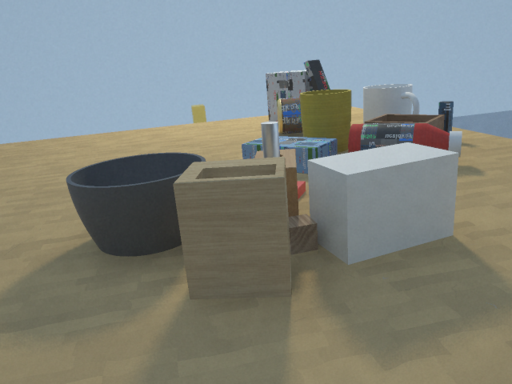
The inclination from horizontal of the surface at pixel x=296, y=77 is 90°.
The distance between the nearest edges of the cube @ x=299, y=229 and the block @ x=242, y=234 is 0.6 centimetres.
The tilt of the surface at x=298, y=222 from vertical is 89°.
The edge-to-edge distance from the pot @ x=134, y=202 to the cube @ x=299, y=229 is 6.8 centimetres.
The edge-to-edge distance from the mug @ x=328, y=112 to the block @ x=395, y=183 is 25.1 centimetres.
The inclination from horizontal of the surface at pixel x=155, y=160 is 87°.
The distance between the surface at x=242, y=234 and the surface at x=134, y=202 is 9.8 centimetres.
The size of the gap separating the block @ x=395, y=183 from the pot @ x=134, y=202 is 8.5 centimetres.
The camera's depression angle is 17°.
